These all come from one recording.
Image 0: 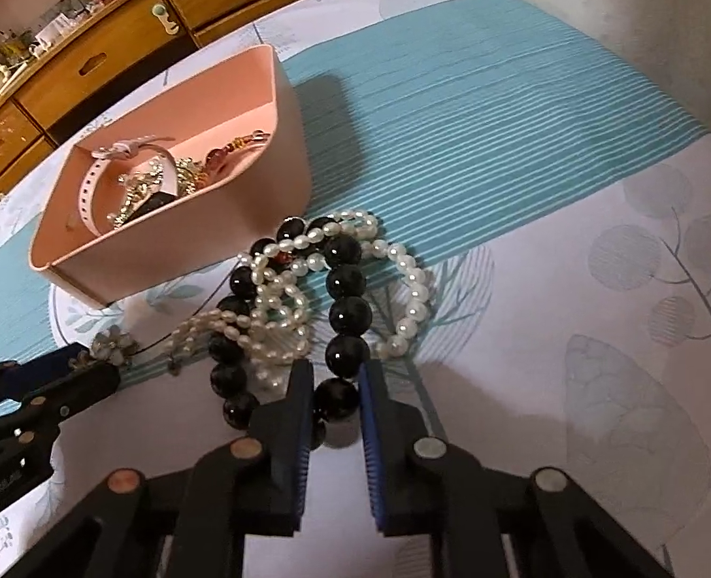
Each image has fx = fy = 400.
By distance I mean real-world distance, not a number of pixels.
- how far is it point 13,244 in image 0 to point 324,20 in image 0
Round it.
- roughly 0.39 metres
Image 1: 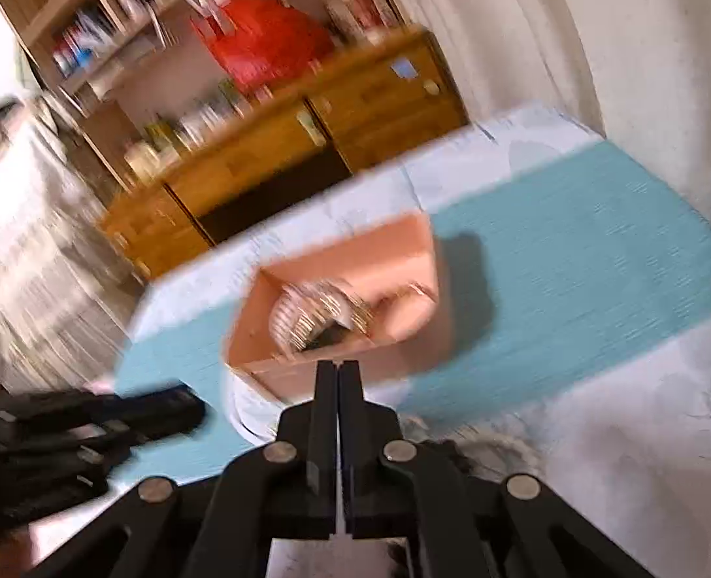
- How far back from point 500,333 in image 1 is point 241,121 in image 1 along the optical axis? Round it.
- roughly 0.71 metres
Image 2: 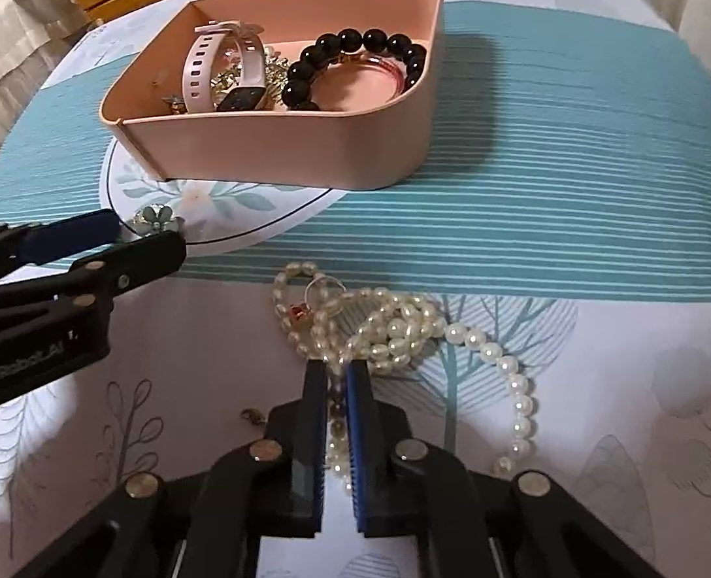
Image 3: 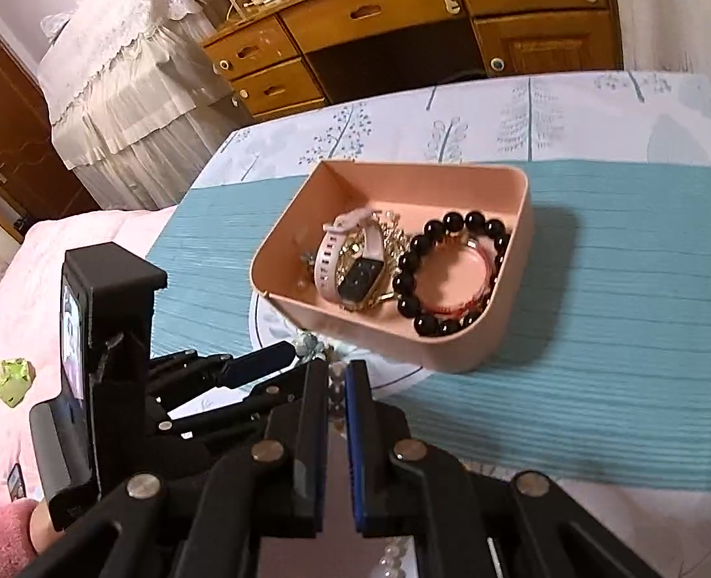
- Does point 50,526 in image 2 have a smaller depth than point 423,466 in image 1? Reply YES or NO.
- NO
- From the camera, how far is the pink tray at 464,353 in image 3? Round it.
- roughly 0.21 metres
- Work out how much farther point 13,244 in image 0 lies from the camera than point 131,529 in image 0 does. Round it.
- roughly 0.25 metres
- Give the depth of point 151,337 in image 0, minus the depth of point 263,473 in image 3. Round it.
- 0.11 metres
